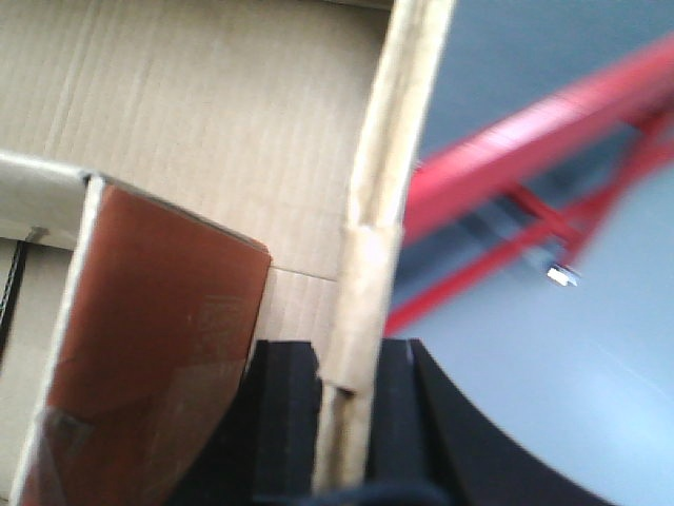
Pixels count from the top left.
Q1. Which has the lower depth value, the box @ 191,117 or the panel @ 159,337?
A1. The panel

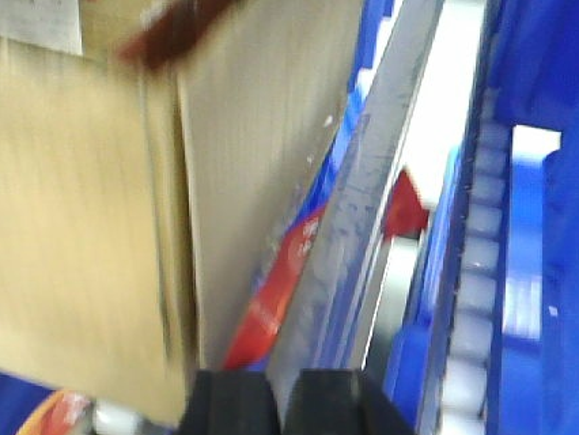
Q2. Which has the lower depth value, the spot at pixel 229,264 or the spot at pixel 188,322?
A2. The spot at pixel 188,322

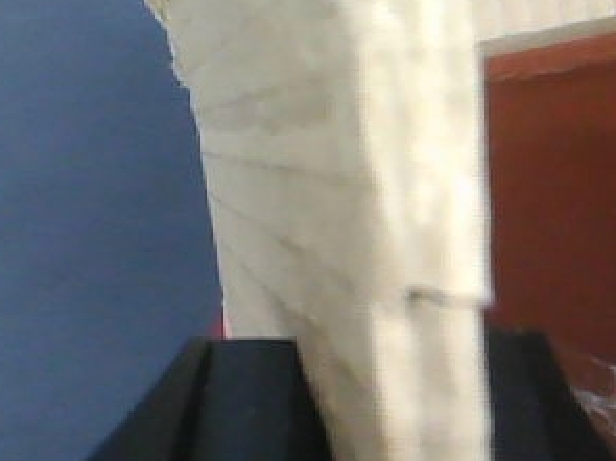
Q3. Which has the lower depth value, the spot at pixel 57,230 or the spot at pixel 495,28?
A3. The spot at pixel 495,28

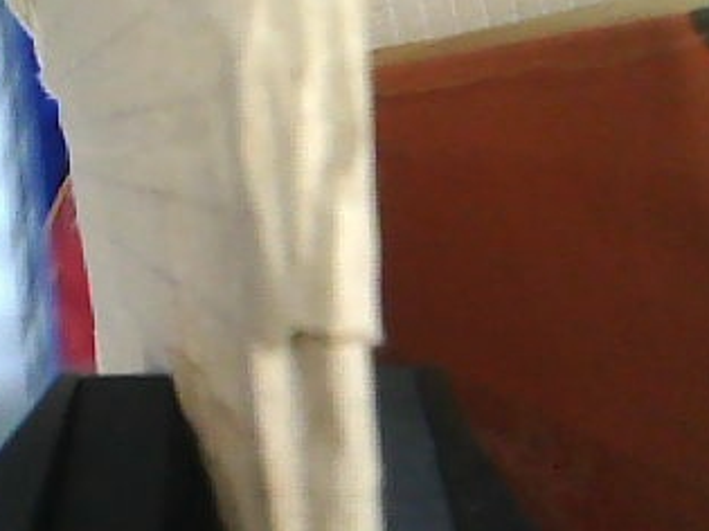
Q4. Which has the lower depth value, the spot at pixel 129,55 or the rust-red panel @ 615,381?
A4. The spot at pixel 129,55

